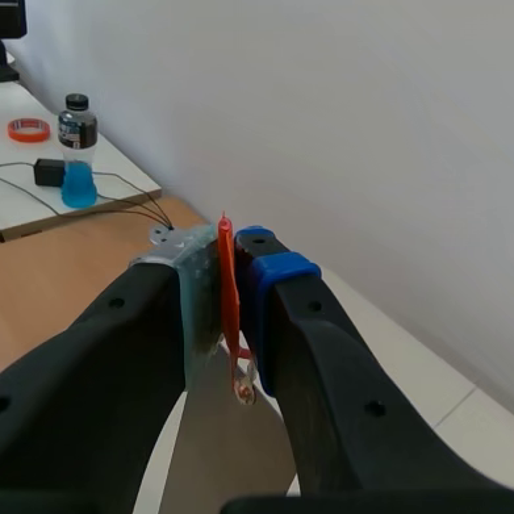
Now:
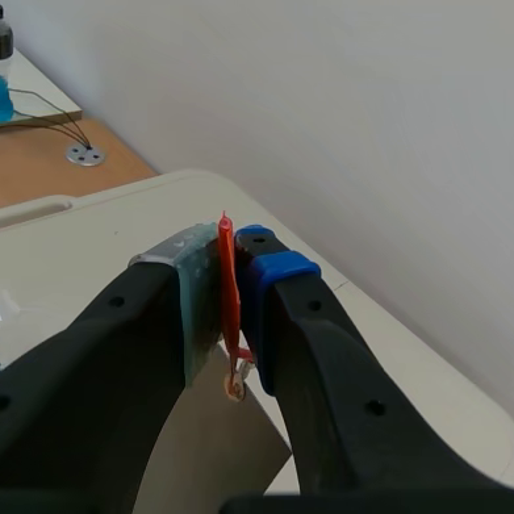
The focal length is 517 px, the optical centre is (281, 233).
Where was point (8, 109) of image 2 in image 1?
[92, 193]
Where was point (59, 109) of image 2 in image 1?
[140, 190]
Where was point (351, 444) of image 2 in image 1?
on the gripper
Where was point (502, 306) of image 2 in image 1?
out of view
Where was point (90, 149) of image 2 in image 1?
[171, 229]
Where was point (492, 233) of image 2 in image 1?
out of view
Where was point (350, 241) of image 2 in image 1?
[461, 328]
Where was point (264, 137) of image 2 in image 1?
[358, 216]
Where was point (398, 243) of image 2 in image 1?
out of view
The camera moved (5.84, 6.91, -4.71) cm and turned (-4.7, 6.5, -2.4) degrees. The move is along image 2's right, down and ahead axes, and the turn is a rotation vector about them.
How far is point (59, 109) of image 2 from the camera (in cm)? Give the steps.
Match in image 1: (140, 190)
Lens distortion: small
Without the rotation = (140, 190) rotated by (4.7, -6.5, 2.4) degrees = (76, 137)
Parallax in y = 137 − 109 = 28 px
Pixels from centre = 137 − 233 = -96 px
Depth = (focal length × move down − pixels from centre × move ahead) ÷ parallax = (517 × 6.91 − (-96) × (-4.71)) ÷ 28 = (3572.47 − 452.16) ÷ 28 = 3120.31 ÷ 28 = 111.4 cm
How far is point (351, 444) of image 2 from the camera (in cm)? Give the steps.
Match in image 1: it moves with the camera, so can't triangulate
Depth ≈ 5.9 cm
